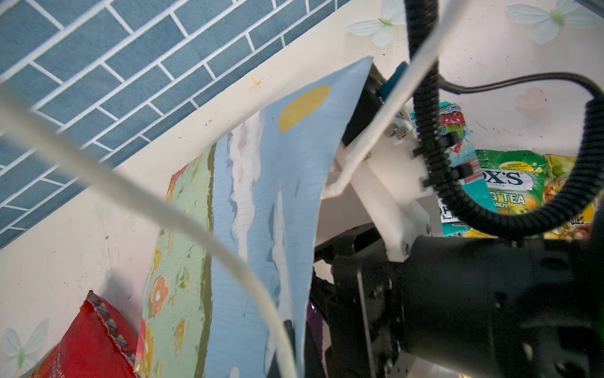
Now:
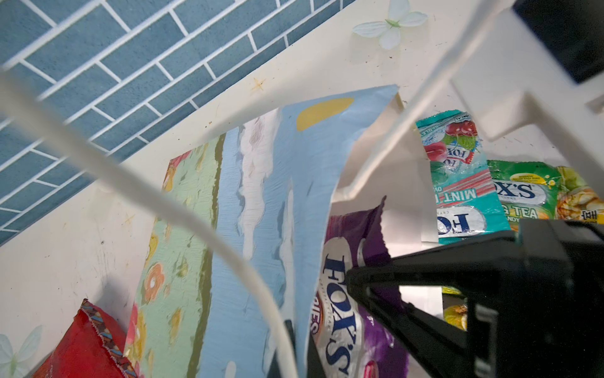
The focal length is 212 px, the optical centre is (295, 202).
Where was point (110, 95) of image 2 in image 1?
[114, 95]
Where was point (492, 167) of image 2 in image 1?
[481, 157]
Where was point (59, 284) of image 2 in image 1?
[65, 279]
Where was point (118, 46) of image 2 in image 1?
[122, 48]
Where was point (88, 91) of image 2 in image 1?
[93, 91]
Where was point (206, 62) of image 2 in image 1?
[205, 63]
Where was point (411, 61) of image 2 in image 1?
[403, 57]
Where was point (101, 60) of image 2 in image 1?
[105, 61]
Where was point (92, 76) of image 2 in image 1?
[97, 76]
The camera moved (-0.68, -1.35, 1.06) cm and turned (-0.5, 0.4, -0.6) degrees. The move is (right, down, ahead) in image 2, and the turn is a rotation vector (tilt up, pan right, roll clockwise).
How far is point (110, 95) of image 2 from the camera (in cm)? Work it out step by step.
Match in image 1: (114, 95)
Lens distortion: small, but non-square pixels can throw off triangulation
Depth ~ 33.9 cm
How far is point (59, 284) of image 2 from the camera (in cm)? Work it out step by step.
Match in image 1: (65, 279)
Lens distortion: small
Without the rotation = (65, 279) rotated by (0.5, -0.4, 0.6) degrees = (62, 275)
Parallax in y = 275 - 284 = -9 px, too small to triangulate
Depth ~ 37.6 cm
